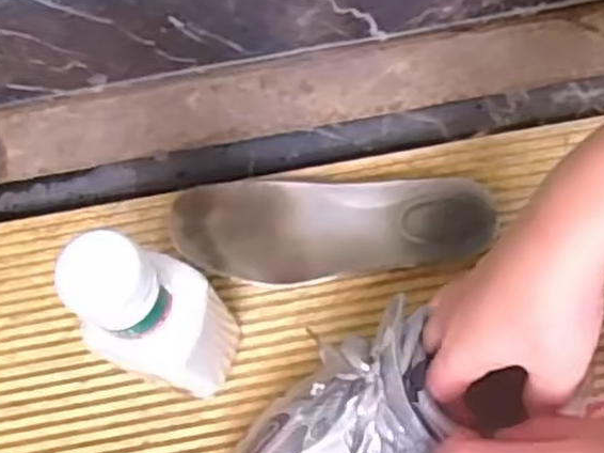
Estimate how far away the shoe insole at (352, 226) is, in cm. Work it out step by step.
Opposite edges: (168, 230), (496, 230)
Real size ≈ 22.5 cm
Size in pixels = 496 − 168 = 328 px
Focal length ≈ 810 px
Depth = focal length × real size ÷ size in pixels = 810 × 22.5 ÷ 328 = 55.6 cm
